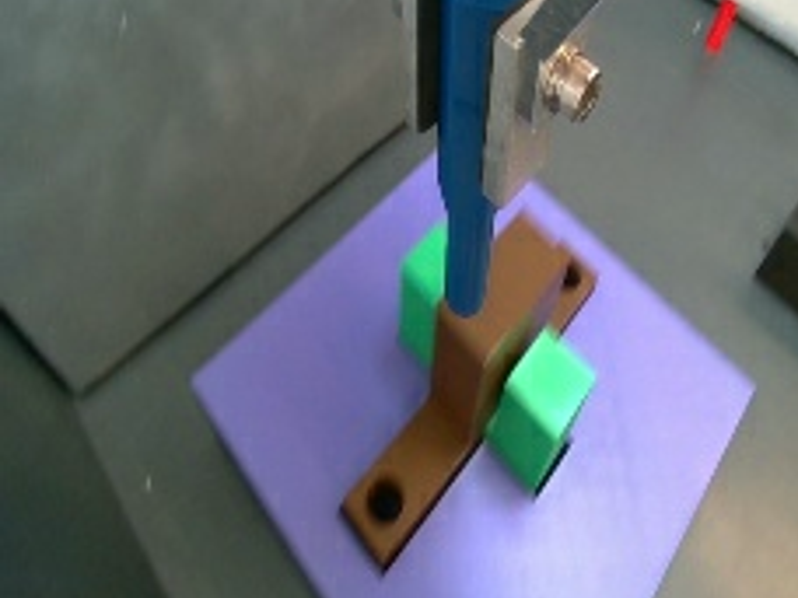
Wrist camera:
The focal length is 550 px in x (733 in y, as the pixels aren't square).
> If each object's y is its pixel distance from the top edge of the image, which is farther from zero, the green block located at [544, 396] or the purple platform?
The purple platform.
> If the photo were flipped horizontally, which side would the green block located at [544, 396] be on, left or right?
Left.
